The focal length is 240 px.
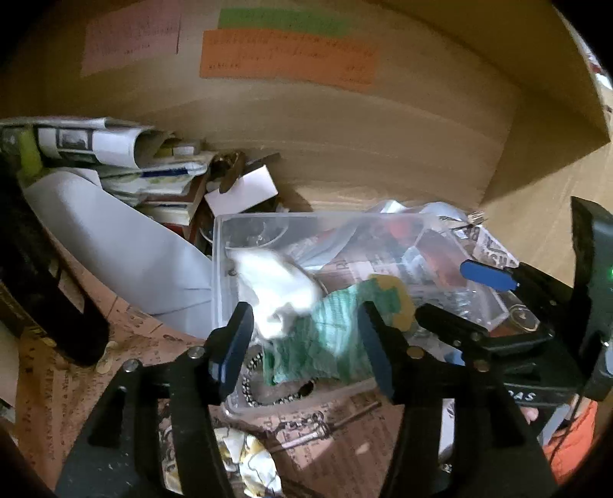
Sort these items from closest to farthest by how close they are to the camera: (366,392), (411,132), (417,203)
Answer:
(366,392), (411,132), (417,203)

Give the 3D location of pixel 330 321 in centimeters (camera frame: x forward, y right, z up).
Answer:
(15.2, 1.6, -4.9)

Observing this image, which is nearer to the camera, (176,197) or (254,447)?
(254,447)

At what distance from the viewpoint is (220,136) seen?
24.6cm

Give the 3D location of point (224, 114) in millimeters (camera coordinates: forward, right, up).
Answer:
(229, -93, 154)

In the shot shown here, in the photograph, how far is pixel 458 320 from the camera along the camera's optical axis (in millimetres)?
116

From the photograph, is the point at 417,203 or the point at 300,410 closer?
the point at 300,410

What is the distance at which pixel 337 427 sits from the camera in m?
0.142

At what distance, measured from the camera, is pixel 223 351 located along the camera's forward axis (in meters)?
0.081

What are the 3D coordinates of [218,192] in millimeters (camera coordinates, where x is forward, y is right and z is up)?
(221, -88, 56)

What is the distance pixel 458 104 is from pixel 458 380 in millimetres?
367

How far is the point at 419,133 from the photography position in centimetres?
28.1

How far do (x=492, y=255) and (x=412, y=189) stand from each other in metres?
0.229

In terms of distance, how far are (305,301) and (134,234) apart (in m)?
0.148

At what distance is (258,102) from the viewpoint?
22.8 centimetres

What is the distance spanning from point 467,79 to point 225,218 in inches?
15.11

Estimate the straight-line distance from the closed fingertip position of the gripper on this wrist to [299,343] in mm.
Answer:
40

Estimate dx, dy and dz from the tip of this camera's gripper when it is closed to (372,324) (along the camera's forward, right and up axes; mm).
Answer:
(-32, 30, 1)

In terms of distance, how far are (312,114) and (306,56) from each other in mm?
74

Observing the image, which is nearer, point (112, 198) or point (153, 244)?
point (112, 198)

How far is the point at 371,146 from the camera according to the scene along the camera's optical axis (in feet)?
0.946

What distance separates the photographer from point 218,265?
0.510ft

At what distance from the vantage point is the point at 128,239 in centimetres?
15.3

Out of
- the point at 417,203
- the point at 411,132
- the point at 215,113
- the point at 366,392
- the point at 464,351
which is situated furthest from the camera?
the point at 417,203

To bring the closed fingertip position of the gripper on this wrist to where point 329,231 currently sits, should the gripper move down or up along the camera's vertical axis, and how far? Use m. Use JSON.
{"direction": "up", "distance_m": 0.053}

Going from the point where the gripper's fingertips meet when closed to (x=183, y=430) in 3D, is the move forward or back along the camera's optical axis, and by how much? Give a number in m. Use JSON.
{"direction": "back", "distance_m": 0.088}

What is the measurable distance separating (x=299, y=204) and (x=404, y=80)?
23.2cm
